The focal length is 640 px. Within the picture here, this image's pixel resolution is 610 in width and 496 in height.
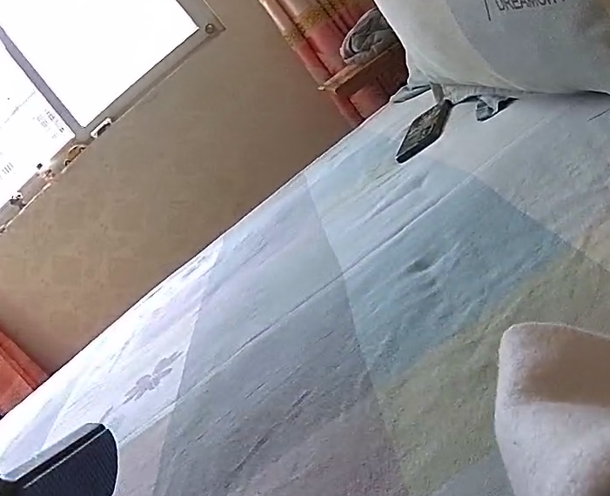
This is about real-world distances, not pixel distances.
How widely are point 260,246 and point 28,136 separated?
1.706 metres

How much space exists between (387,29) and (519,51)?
1.031m

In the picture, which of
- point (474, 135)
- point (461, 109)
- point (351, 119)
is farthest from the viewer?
point (351, 119)

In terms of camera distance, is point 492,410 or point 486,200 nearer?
point 492,410

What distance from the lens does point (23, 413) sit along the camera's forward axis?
135.4 centimetres

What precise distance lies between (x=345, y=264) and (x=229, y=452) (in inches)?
10.23

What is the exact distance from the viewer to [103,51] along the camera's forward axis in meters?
2.281

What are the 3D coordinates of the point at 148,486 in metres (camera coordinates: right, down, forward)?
(-0.143, 0.214, 0.548)

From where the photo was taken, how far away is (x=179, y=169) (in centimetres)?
230.1

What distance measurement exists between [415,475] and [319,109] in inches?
79.23

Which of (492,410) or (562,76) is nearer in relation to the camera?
(492,410)

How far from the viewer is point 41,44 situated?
2.260 metres

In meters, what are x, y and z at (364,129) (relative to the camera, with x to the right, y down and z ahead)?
(0.123, -0.250, 1.348)

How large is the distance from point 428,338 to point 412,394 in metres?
0.057

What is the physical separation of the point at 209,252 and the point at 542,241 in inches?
37.89

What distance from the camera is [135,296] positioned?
240.6 cm

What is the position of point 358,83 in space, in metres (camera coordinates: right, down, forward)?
(0.133, -0.415, 1.596)

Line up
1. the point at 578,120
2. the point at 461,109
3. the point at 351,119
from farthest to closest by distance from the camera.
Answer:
the point at 351,119 > the point at 461,109 > the point at 578,120

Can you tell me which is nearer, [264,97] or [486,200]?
[486,200]

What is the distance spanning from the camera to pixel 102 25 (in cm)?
225.3

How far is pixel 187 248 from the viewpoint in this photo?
7.757 feet

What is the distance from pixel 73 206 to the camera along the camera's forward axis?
2328 millimetres

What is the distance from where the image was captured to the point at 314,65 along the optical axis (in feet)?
6.874
